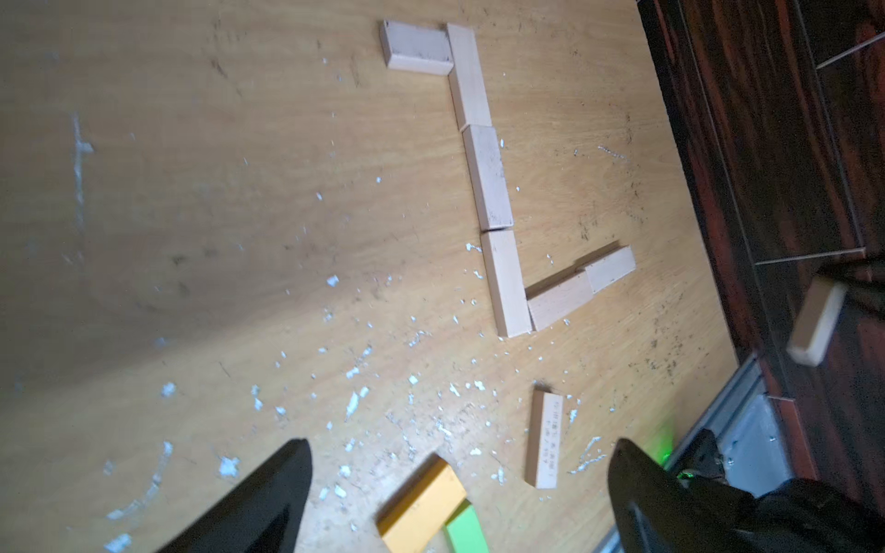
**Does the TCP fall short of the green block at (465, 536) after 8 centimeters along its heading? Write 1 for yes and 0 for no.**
0

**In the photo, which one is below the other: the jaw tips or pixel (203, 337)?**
the jaw tips

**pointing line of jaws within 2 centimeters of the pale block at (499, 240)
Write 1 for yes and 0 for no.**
0

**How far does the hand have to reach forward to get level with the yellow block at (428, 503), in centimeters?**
roughly 6.6 centimeters

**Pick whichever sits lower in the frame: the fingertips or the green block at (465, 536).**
the green block at (465, 536)

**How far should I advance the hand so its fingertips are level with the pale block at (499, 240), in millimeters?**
roughly 203 millimeters

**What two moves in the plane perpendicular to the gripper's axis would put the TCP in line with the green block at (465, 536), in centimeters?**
right 0.9 centimeters and down 17.6 centimeters

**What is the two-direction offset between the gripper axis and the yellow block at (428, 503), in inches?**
left 0.7 inches and down 5.6 inches

